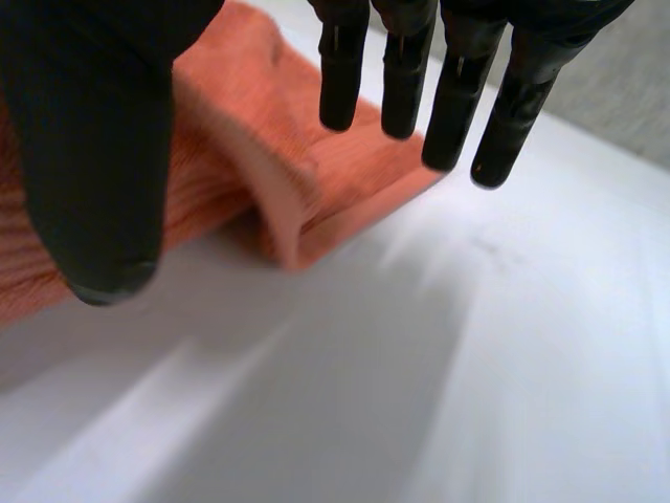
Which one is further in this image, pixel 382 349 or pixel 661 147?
pixel 661 147

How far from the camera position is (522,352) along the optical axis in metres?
0.203

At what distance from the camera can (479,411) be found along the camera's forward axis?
0.568 ft

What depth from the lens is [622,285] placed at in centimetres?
27.6

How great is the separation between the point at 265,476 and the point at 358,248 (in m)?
0.122

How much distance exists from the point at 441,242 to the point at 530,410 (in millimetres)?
104

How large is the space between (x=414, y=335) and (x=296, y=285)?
0.195 feet

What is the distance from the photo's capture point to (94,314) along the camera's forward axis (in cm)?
15.6

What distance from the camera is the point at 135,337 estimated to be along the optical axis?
15.4 cm

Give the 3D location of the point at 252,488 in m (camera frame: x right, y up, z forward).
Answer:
(-0.025, -0.076, 0.130)

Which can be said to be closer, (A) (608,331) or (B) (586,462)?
(B) (586,462)

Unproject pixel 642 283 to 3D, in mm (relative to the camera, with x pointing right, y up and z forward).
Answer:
(217, -25, 285)

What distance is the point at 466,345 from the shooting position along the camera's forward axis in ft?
0.645

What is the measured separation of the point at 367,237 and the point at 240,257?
74mm

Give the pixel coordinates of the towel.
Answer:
(242, 156)

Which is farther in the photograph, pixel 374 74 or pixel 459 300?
pixel 374 74

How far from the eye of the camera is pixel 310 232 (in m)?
0.218

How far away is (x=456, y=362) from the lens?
0.617 ft
